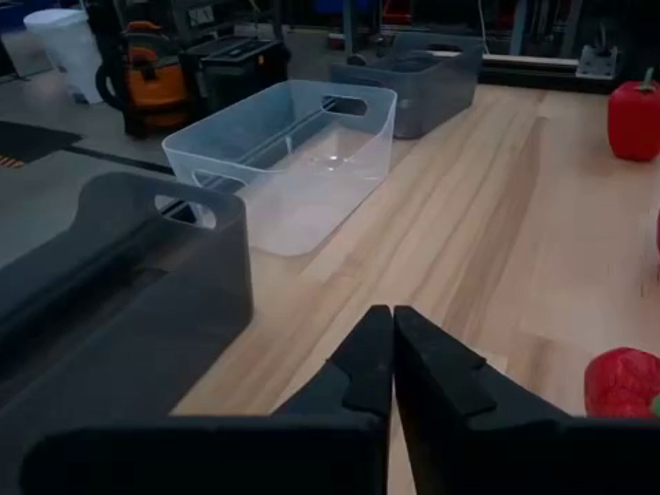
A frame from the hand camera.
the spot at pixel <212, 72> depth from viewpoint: 91 inches
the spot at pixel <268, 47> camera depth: 94 inches
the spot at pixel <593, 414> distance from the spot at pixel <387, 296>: 6 inches
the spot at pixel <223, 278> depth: 11 inches
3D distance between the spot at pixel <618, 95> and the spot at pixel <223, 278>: 16 inches
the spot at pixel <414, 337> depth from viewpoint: 3 inches
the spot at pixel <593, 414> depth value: 7 inches
